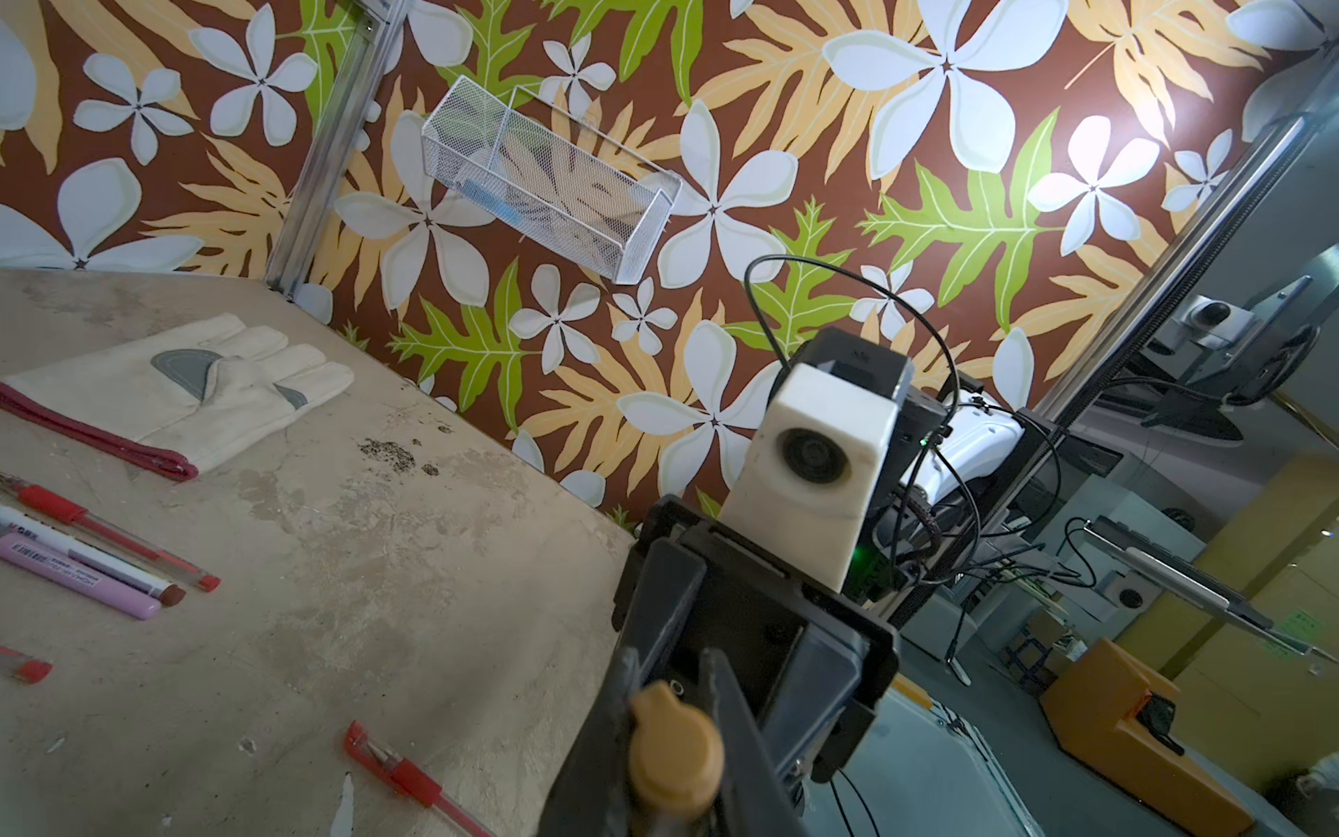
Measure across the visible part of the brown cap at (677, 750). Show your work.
Actual size ≈ 1.3 cm
Endpoints: (629, 748), (723, 753)
Apparent size = sqrt((723 - 629)^2 + (753 - 748)^2) = 94 px
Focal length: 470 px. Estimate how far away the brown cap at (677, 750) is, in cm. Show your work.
Distance from the camera = focal length * actual size / apparent size = 470 * 1.3 / 94 = 6.5 cm
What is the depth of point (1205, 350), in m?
0.579
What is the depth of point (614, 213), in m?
0.649
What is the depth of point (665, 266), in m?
0.657
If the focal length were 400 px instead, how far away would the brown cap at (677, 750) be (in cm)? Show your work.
Distance from the camera = focal length * actual size / apparent size = 400 * 1.3 / 94 = 5.5 cm
